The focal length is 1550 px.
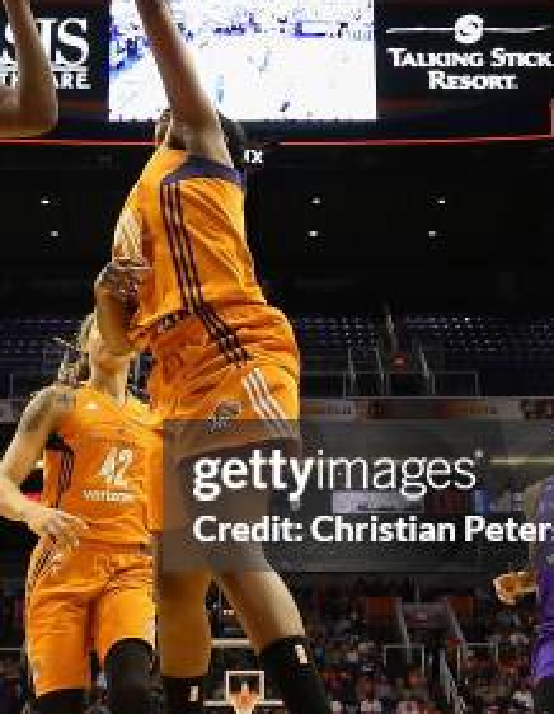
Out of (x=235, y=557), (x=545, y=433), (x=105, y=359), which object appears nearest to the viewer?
(x=235, y=557)

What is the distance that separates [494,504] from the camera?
26.8 meters

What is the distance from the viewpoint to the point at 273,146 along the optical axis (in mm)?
18212

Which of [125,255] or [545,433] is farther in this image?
[545,433]

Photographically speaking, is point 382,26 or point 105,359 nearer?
point 105,359

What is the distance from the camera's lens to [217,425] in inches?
168

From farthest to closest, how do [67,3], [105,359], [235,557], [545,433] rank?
[545,433] → [67,3] → [105,359] → [235,557]

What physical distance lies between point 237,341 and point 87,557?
2.32 metres

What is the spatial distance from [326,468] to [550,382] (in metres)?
4.17

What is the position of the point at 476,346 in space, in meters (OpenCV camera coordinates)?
(3.54, -0.19, 27.96)

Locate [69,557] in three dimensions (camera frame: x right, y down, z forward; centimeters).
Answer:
(-85, 82, 642)

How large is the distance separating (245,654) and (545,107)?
8.97 meters

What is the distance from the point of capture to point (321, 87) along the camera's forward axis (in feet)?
54.7

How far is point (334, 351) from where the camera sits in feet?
90.0

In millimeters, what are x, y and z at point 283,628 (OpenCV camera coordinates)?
(15, 714, 4172)

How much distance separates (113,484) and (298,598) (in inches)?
793

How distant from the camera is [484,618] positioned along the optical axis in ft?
84.5

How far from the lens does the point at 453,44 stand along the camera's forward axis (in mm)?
16644

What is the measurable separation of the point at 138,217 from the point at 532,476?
22.7 m

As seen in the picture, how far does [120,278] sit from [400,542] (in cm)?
2131

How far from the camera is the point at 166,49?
4218 mm

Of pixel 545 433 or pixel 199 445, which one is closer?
pixel 199 445

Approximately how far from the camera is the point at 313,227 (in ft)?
89.4
